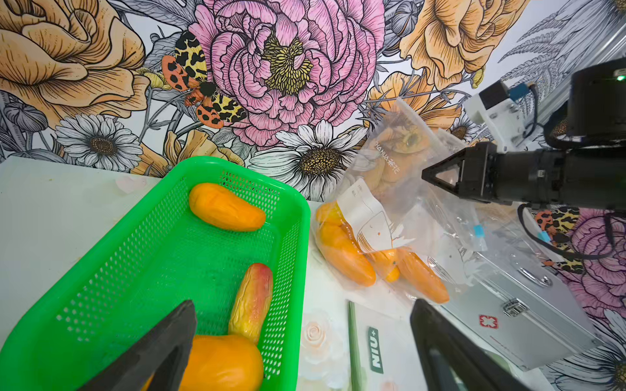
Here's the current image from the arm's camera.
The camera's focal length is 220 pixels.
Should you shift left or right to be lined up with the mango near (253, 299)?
I'm going with left.
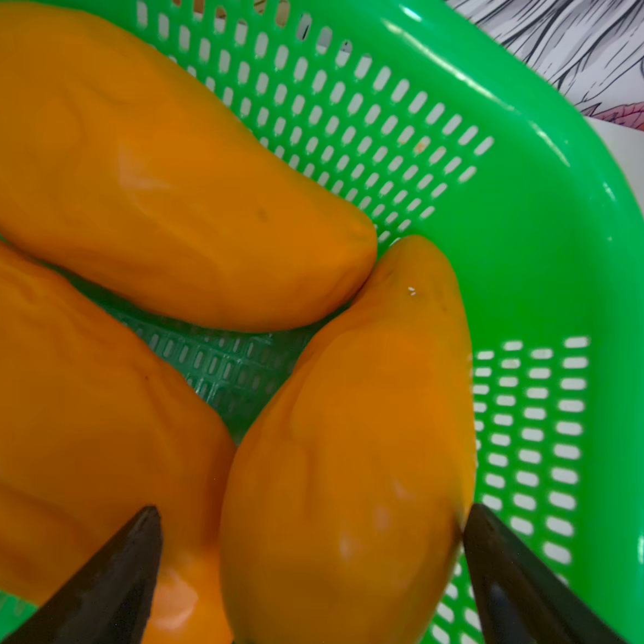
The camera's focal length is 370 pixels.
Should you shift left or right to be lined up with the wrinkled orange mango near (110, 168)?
I'm going with left.
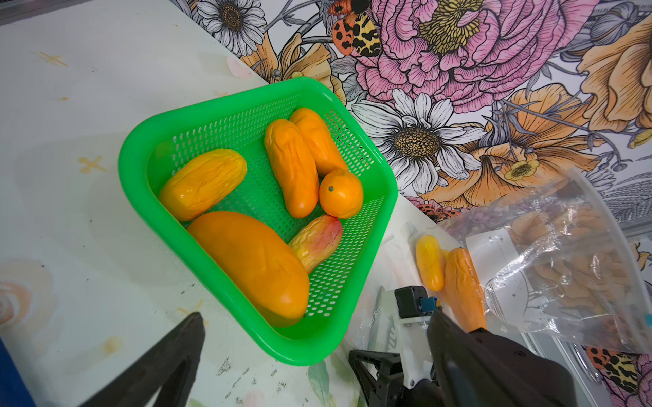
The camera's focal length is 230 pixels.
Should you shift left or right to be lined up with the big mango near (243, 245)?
I'm going with left.
